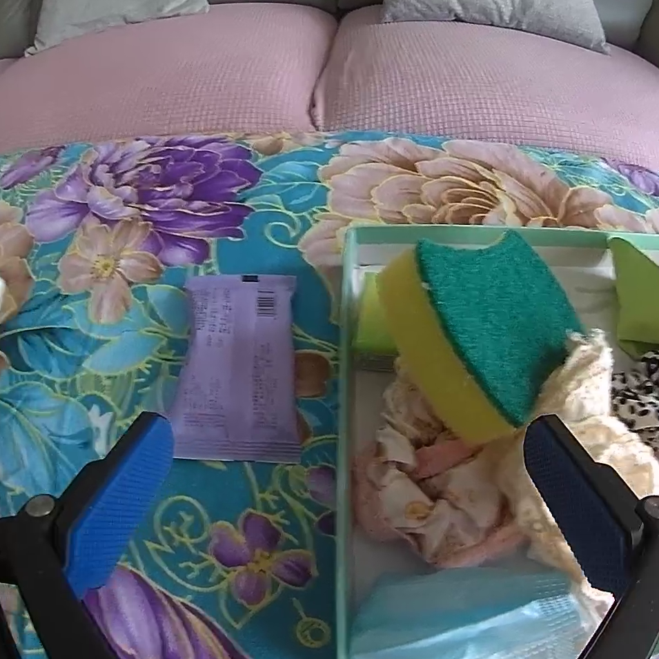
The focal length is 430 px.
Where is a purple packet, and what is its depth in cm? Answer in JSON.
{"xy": [237, 364], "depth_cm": 19.3}
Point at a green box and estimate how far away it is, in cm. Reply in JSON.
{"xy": [346, 357], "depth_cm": 18.2}
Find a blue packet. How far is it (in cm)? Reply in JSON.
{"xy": [461, 626], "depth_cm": 10.4}
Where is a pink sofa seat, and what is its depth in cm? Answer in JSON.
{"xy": [199, 81], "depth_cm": 42.3}
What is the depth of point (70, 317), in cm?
22.2
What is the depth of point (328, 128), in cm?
41.9
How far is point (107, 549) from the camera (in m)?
0.067
